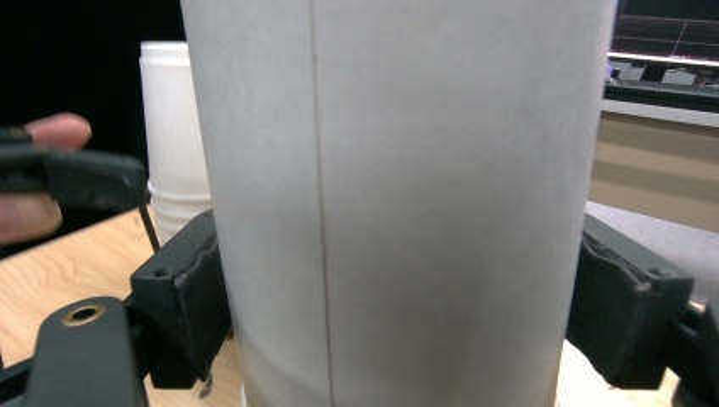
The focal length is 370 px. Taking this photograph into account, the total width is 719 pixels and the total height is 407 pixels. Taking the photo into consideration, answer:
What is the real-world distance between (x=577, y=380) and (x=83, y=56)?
124.0 cm

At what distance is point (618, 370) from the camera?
6.8 cm

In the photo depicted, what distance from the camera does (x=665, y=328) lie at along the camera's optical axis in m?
0.064

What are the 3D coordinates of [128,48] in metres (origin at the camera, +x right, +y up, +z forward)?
(-0.659, 0.444, 1.047)

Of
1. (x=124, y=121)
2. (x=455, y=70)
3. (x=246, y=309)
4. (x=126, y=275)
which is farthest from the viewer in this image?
(x=124, y=121)

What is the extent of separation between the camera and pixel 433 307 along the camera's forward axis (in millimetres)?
53

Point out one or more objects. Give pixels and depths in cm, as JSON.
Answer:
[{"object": "cup", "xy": [399, 189], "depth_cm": 4.7}]

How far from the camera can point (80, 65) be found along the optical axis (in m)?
0.963

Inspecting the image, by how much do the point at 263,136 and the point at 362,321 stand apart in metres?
0.030

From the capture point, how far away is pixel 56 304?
1.205ft

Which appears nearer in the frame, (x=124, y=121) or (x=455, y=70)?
(x=455, y=70)

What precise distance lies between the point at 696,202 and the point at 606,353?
5.535 ft

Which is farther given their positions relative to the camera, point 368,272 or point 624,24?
point 624,24

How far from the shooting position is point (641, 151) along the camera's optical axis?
52.15 inches

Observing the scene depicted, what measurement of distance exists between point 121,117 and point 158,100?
39.87 inches

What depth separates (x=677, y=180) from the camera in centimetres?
130.4

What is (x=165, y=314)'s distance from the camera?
0.064 meters

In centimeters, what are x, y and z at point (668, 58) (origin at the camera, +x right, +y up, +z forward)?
(123.0, 57.3, 144.7)
